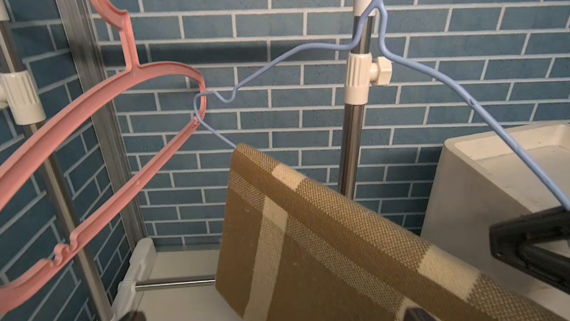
The side of the gripper that the brown-and-cream striped scarf @ 340,275 is on is the right.
The gripper's remaining advance to be level with the brown-and-cream striped scarf @ 340,275 is 10 centimetres.
